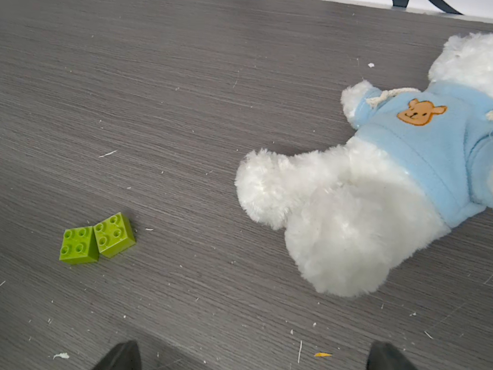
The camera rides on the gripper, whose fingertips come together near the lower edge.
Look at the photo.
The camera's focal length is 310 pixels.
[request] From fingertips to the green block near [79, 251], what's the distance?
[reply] 29.2 cm from the fingertips.
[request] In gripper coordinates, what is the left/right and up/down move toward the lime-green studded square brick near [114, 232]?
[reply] The gripper should go 15.4 cm left and 10.3 cm down.
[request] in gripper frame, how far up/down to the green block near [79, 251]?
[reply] The up/down offset of the green block near [79, 251] from the tool axis, in the gripper's own frame, is 11.7 cm down.
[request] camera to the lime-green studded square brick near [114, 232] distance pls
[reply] It's roughly 32.4 cm from the lens.
